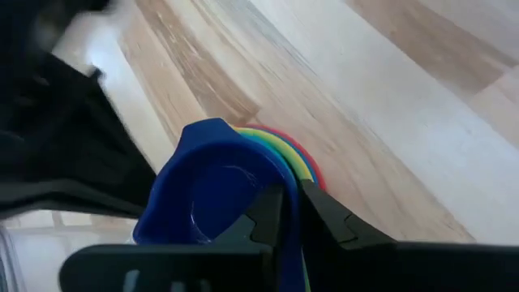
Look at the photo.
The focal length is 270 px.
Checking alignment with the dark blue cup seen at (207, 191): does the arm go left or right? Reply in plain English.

To reach the dark blue cup seen at (207, 191), the hand has to go left.

